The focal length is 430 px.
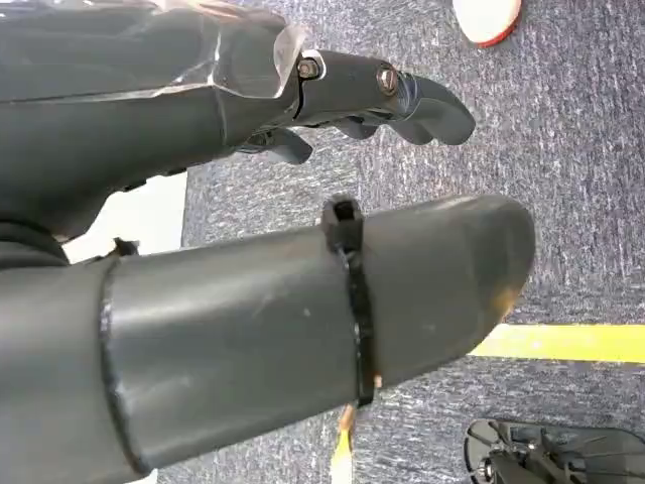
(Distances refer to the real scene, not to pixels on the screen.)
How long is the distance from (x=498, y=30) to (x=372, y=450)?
2.272ft

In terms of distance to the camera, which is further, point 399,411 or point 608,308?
point 399,411

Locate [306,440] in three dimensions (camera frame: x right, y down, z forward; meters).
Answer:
(-0.027, 0.368, 0.804)

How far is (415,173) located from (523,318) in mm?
294

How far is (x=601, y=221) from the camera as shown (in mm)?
514

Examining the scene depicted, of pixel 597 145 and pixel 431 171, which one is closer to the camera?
pixel 597 145

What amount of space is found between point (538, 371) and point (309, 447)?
450 millimetres

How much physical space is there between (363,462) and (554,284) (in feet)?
1.401

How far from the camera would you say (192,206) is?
3.943 feet

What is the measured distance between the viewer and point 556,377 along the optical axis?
0.523m

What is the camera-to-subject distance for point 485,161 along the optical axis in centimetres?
63.6

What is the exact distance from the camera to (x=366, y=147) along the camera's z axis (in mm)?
804

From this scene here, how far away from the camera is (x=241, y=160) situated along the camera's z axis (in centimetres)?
107.9

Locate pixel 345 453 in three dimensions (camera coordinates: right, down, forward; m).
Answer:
(0.040, 0.365, 0.740)

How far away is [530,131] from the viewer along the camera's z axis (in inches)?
23.36

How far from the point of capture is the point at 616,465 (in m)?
0.456

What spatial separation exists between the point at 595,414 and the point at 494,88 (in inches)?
18.78

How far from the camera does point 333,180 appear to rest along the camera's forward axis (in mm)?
854

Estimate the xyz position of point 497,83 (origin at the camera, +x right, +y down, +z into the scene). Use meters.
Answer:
(0.269, -0.244, 0.639)

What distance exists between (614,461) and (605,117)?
422mm

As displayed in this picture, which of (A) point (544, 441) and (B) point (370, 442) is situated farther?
(B) point (370, 442)
